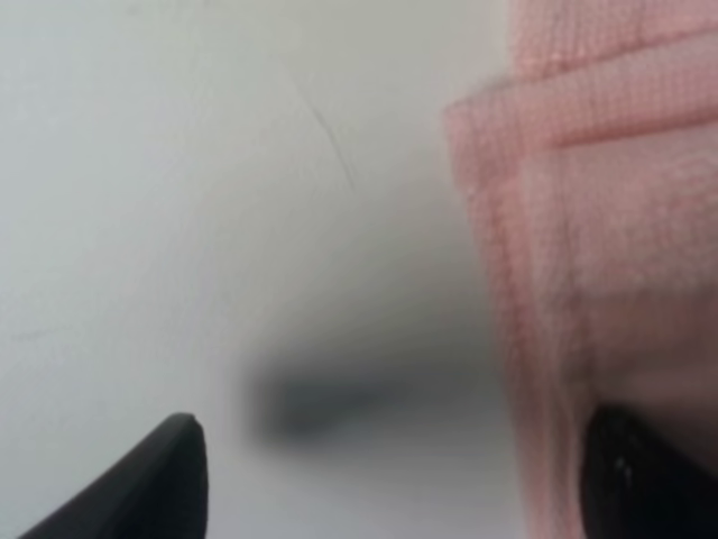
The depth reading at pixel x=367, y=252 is 105 mm.
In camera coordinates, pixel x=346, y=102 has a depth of 97 mm.
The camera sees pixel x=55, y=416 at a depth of 129 mm.
